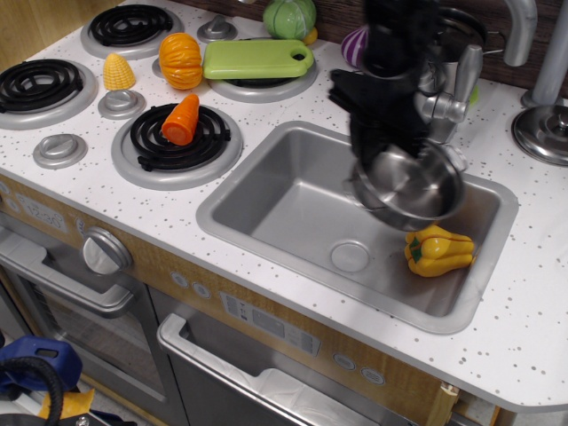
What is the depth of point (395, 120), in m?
0.43
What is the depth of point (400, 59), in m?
0.39
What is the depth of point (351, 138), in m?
0.48
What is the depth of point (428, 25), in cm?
37.3
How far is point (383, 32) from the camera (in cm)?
37.8
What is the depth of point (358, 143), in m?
0.48
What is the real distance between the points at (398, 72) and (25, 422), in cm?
32.4
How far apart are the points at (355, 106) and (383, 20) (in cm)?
9.4
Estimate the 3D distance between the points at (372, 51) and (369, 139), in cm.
8.6
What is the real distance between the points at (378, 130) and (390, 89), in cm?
4.4
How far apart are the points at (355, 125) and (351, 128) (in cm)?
0.8
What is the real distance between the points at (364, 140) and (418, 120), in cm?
6.8
